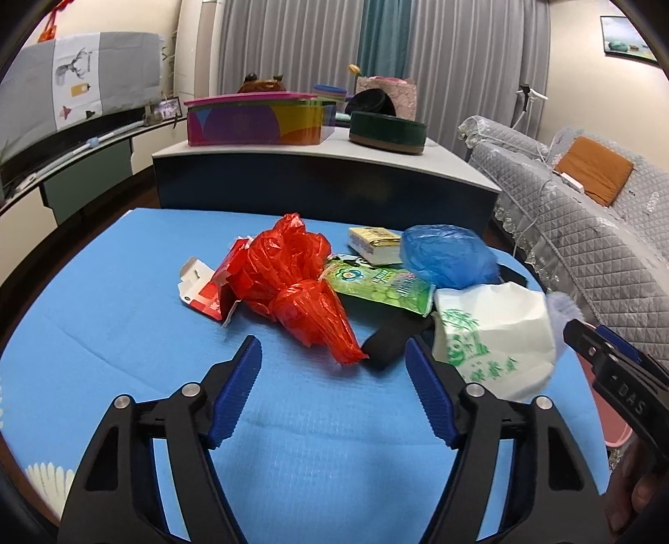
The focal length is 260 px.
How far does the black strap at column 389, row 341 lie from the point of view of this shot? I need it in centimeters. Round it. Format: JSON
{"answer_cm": 18}
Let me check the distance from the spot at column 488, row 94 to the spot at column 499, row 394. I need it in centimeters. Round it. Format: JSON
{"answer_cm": 241}
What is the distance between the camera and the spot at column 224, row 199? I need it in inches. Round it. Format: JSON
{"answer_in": 15}
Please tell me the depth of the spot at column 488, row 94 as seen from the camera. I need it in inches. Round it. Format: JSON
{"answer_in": 59}
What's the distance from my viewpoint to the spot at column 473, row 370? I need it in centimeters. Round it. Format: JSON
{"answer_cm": 15}
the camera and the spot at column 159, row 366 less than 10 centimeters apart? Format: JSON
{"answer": false}
